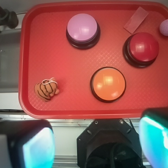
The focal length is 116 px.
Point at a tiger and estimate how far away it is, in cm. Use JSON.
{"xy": [47, 90], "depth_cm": 26.0}
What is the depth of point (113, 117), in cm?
27.9
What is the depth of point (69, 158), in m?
0.28
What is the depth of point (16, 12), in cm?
31.0
